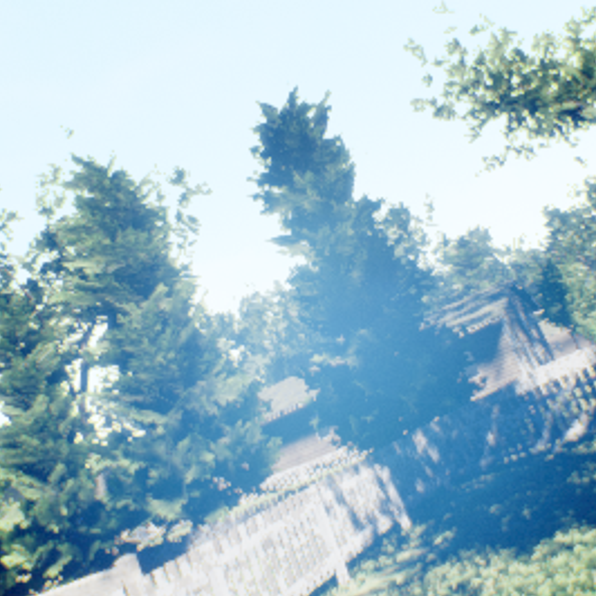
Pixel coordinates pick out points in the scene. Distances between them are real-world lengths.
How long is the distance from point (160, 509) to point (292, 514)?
12.0 m

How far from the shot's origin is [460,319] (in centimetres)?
4086

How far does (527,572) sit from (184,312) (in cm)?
1782

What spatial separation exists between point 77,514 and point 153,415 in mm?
5731

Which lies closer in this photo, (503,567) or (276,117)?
(503,567)

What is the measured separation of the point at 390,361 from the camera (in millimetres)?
20351

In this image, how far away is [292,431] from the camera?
4504 centimetres

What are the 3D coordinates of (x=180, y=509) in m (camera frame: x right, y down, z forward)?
(-3.31, 5.98, 20.61)

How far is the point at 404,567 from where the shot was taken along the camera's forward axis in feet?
32.9

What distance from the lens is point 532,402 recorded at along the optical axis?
14.9 meters

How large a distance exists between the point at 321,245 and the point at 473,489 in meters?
8.77

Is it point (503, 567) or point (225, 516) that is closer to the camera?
point (503, 567)

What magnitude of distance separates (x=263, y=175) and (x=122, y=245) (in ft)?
16.5

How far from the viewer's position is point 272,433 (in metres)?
45.8

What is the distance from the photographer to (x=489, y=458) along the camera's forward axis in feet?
51.0

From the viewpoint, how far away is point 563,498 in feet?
32.4

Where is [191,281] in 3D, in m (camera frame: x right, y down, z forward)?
(-3.65, -0.60, 24.89)

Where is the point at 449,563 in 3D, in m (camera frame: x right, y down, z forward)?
(1.89, 3.29, 8.95)

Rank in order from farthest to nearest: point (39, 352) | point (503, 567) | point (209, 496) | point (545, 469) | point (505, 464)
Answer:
point (39, 352) → point (209, 496) → point (505, 464) → point (545, 469) → point (503, 567)

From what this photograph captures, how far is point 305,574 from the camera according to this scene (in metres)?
9.91

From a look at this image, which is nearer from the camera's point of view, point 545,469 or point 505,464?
point 545,469

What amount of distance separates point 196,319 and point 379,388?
6.94 m

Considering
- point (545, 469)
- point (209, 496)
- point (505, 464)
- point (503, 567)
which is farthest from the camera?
point (209, 496)
